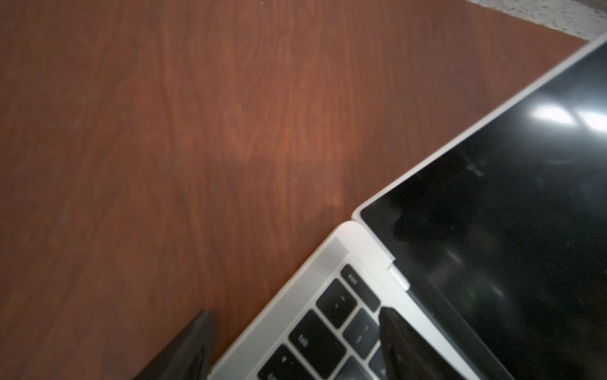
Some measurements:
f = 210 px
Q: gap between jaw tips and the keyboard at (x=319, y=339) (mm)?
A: 24 mm.
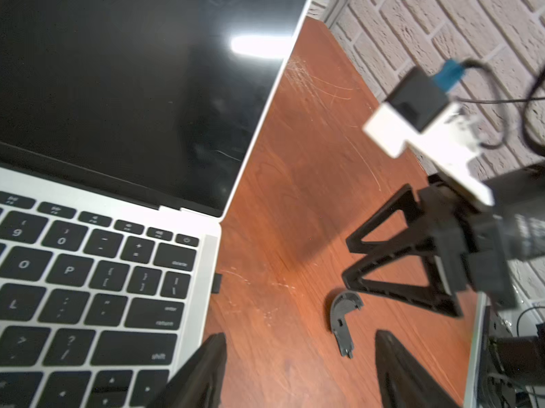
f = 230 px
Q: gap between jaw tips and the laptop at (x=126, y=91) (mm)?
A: 162 mm.
